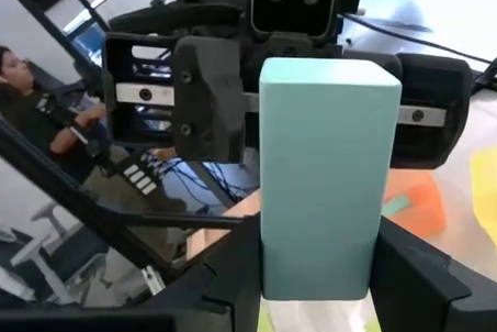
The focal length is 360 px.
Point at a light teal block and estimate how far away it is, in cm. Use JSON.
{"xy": [329, 99], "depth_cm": 8.1}
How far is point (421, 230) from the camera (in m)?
0.500
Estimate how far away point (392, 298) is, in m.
0.092
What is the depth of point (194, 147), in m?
0.163
